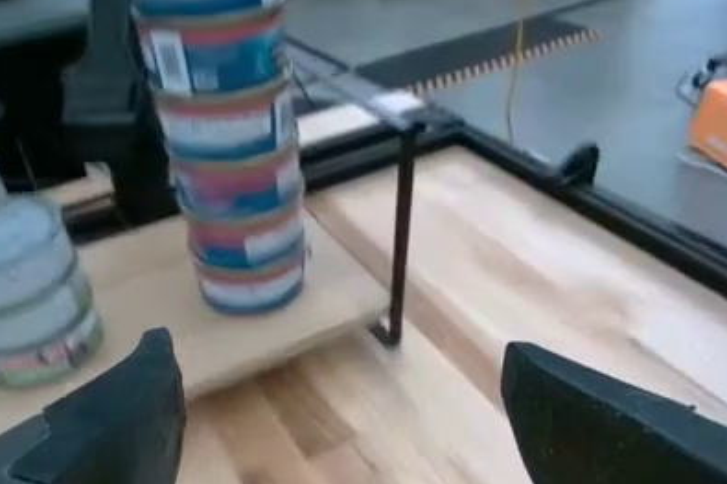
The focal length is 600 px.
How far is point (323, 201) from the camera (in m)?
0.640
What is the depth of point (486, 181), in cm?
64.6
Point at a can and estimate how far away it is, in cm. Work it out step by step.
Position in the image: (210, 56)
Endpoints: (143, 57), (283, 44)
Apparent size = sqrt((283 - 143)**2 + (57 - 44)**2) = 141 px
Real size ~ 7.8 cm
Depth = focal length * real size / apparent size = 600 * 7.8 / 141 = 33.2 cm
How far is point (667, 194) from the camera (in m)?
2.233
